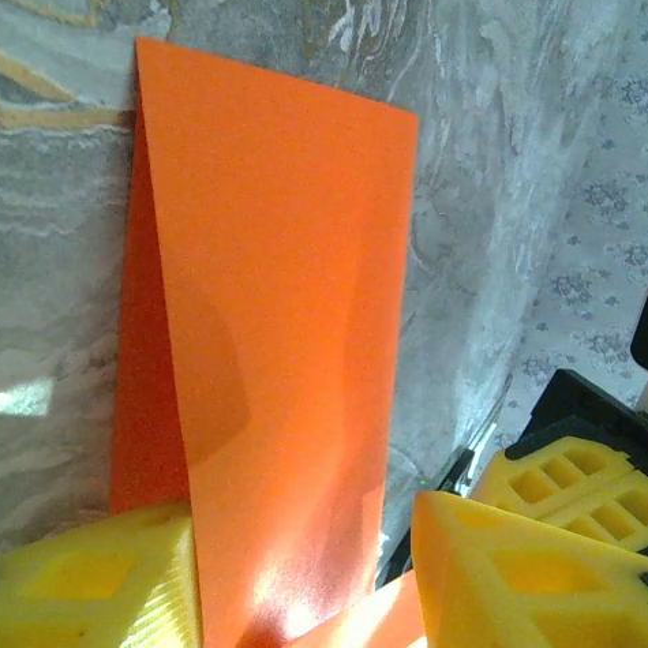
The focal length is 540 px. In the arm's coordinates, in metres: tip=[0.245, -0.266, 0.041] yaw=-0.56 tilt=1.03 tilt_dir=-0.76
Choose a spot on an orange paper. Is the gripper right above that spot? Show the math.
Orange paper: at (272, 191)
Spot straight below the gripper: (235, 481)
Error right in the image ≈ 0.024 m
Error up in the image ≈ 0.047 m
Image right, in the arm's axes = (cos(yaw), sin(yaw)) = (cos(-0.56), sin(-0.56)) = (0.847, -0.531)
Image up, in the arm's axes = (-sin(yaw), cos(yaw)) = (0.531, 0.847)
Move = error right × image right + error up × image up = 0.024 × (0.847, -0.531) + 0.047 × (0.531, 0.847) = (0.045, 0.027) m
New position = tip + move = (0.245, -0.266) + (0.045, 0.027) = (0.290, -0.239) m
Length of the move = √(0.045² + 0.027²) = 0.052 m
Lined up (within 0.02 m)? 0.052 ≥ 0.02, so no
